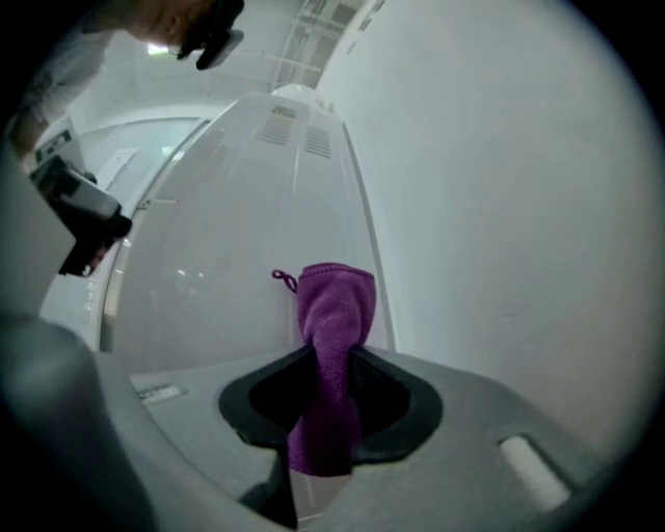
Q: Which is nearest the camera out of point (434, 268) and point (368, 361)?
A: Point (368, 361) is nearer.
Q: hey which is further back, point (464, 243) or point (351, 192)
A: point (351, 192)
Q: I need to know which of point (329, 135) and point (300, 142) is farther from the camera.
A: Point (329, 135).
